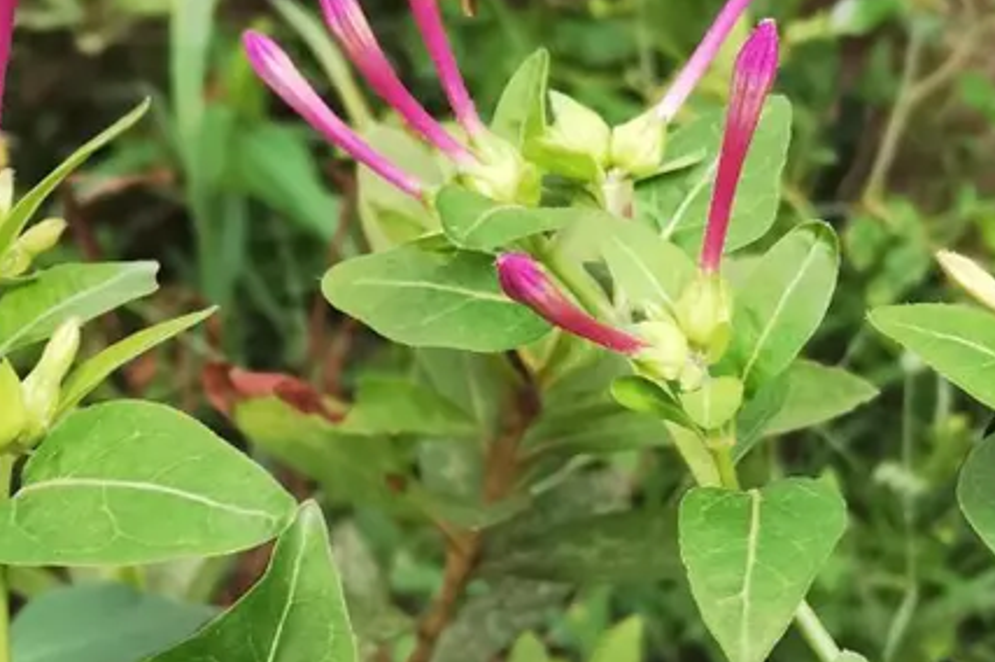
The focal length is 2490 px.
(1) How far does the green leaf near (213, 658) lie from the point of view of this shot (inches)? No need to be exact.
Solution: Around 9 inches.
